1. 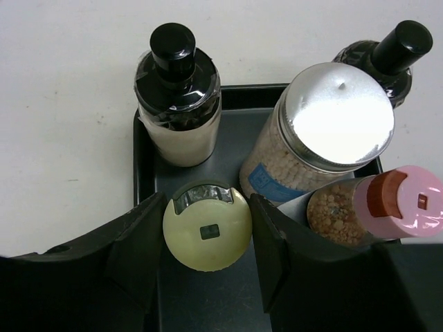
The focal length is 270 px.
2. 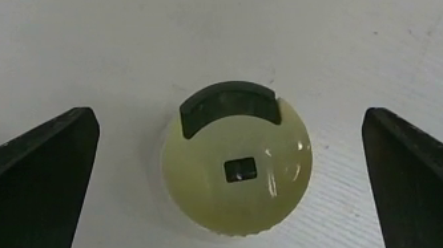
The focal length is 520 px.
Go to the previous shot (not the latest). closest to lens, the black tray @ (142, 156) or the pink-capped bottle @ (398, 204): the pink-capped bottle
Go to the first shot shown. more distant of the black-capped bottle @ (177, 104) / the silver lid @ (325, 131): the black-capped bottle
